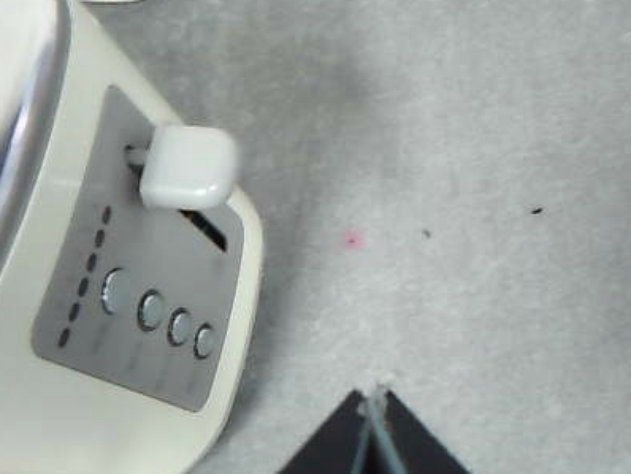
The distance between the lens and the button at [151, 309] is 0.240 m.
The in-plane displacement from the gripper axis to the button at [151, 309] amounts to 0.078 m left and 0.028 m down.
